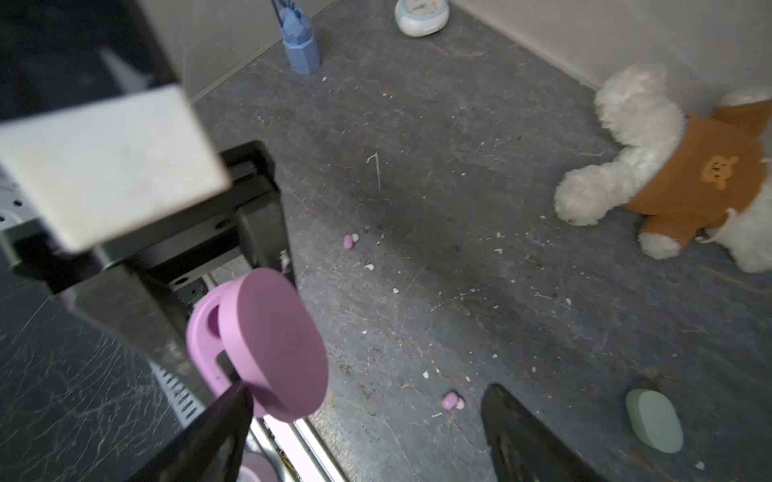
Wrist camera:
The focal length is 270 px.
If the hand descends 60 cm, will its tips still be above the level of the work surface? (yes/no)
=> No
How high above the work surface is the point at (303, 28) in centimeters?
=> 7.7 cm
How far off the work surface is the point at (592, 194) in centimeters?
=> 6.9 cm
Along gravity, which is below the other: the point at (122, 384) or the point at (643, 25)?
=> The point at (122, 384)
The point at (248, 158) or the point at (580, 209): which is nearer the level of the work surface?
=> The point at (580, 209)
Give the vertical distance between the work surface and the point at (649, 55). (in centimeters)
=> 5.9 cm
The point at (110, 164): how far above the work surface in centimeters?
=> 37.0 cm
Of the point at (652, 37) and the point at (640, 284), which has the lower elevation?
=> The point at (640, 284)
